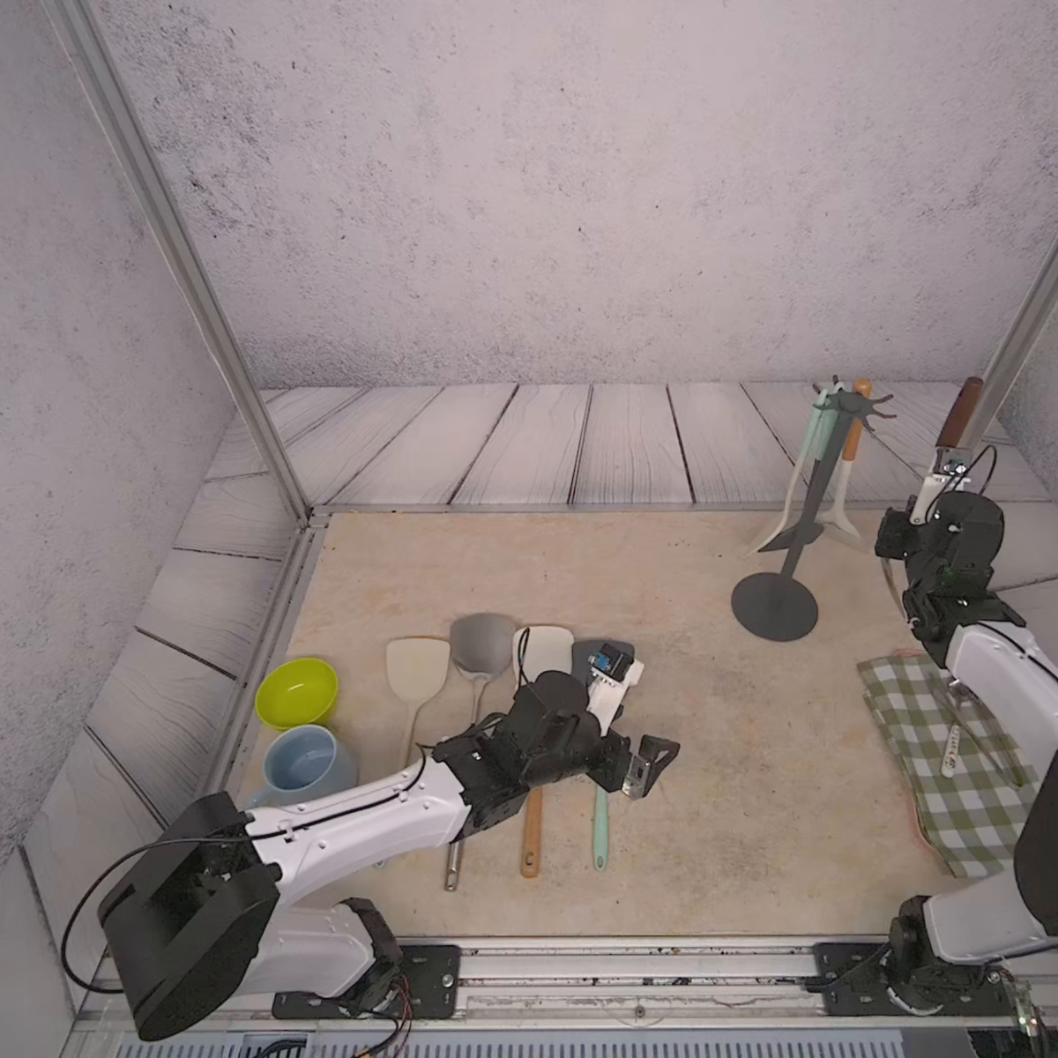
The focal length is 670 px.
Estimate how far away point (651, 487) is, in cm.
125.0
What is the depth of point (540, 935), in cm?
78.8
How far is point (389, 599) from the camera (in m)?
1.113
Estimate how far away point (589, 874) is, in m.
0.826
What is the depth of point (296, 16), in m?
0.725
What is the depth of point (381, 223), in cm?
89.3
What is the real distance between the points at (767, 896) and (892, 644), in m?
0.447
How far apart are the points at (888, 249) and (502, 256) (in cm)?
53.3
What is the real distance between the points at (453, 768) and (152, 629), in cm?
50.2
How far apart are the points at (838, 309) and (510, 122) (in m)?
0.526
